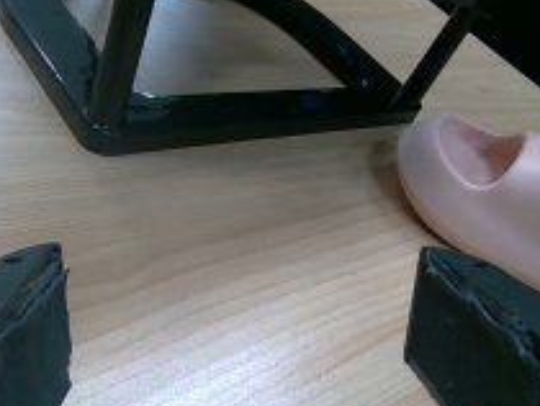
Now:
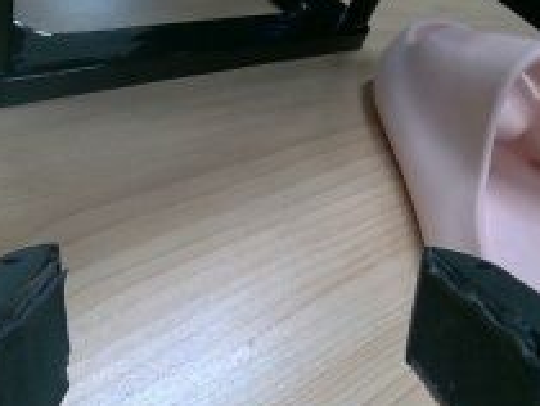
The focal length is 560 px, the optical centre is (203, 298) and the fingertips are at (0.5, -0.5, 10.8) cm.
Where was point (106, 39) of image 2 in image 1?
[199, 103]
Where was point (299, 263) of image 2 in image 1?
[360, 312]
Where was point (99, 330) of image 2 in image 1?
[194, 354]
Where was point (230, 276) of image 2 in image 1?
[302, 318]
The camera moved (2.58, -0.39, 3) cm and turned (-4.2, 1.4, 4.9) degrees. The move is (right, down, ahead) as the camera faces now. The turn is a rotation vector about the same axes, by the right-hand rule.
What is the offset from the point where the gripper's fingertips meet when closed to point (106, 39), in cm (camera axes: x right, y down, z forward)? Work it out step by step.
Match in image 1: (199, 103)
Lens distortion: small
Corrected for the turn = (199, 103) rotated by (4.2, -1.4, -4.9) degrees = (166, 57)
Parallax in x = 166 - 106 = 60 px
Pixels from centre = 166 - 203 = -37 px
Depth = (focal length × move right - pixels from centre × move ahead) / parallax = (560 × 2.58 - (-37) × 3) / 60 = (1444.8 - (-111)) / 60 = 1555.8 / 60 = 25.9 cm
Right of the camera = (x - centre x) × depth / focal length = (106 - 203) × 25.9 / 560 = -4.5 cm
Down from the camera = (y - centre y) × depth / focal length = (39 - 298) × 25.9 / 560 = -12.0 cm
From the fingertips = (right, down, depth) - fingertips = (-4.5, -12.0, 25.9) - (0.5, -0.5, 10.8) = (-5.0, -11.5, 15.1) cm
Is that point where the fingertips would close? no
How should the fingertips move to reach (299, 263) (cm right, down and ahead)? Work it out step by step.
Match in image 1: (360, 312)
Lens distortion: small
Corrected for the turn = (360, 312) rotated by (4.2, -1.4, -4.9) degrees = (344, 258)
Parallax in x = 344 - 299 = 45 px
Pixels from centre = 344 - 203 = 141 px
Depth = (focal length × move right - pixels from centre × move ahead) / parallax = (560 × 2.58 - 141 × 3) / 45 = (1444.8 - 423) / 45 = 1021.8 / 45 = 22.7 cm
Right of the camera = (x - centre x) × depth / focal length = (299 - 203) × 22.7 / 560 = 3.9 cm
Down from the camera = (y - centre y) × depth / focal length = (263 - 298) × 22.7 / 560 = -1.4 cm
From the fingertips = (right, down, depth) - fingertips = (3.9, -1.4, 22.7) - (0.5, -0.5, 10.8) = (3.4, -0.9, 11.9) cm
Is that point where the fingertips would close? no
